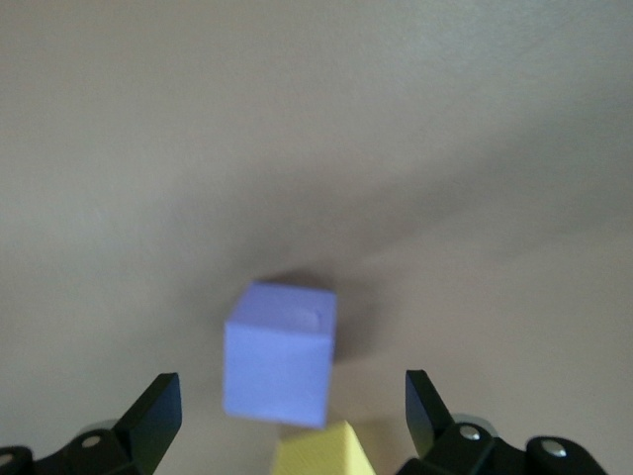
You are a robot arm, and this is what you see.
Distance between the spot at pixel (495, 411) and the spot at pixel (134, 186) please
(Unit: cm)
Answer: 30.1 cm
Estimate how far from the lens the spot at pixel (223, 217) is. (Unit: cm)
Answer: 25.2 cm
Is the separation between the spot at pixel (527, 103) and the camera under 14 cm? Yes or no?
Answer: no
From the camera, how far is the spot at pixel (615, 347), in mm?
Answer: 259 mm
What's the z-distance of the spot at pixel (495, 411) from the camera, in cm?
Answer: 28.1 cm
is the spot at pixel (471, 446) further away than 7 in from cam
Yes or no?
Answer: no
